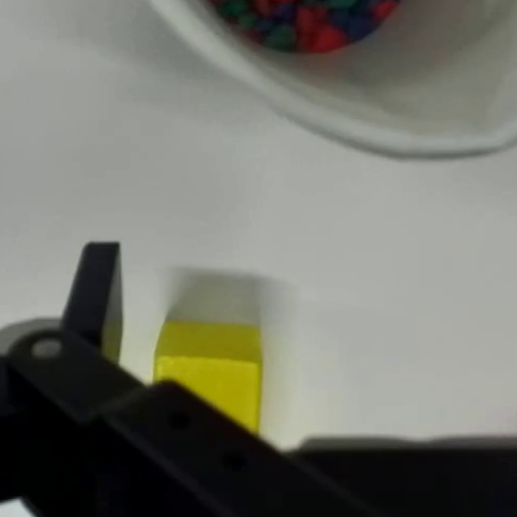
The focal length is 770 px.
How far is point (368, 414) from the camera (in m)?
0.232
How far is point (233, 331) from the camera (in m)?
0.225
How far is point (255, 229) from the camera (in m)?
0.226
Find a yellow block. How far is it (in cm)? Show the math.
Position in the image: (207, 355)
Opposite edges: (154, 373), (261, 379)
Apparent size = sqrt((261 - 154)^2 + (379 - 373)^2) = 107 px
Real size ≈ 2.8 cm
Distance from the camera = focal length * real size / apparent size = 770 * 2.8 / 107 = 20.1 cm
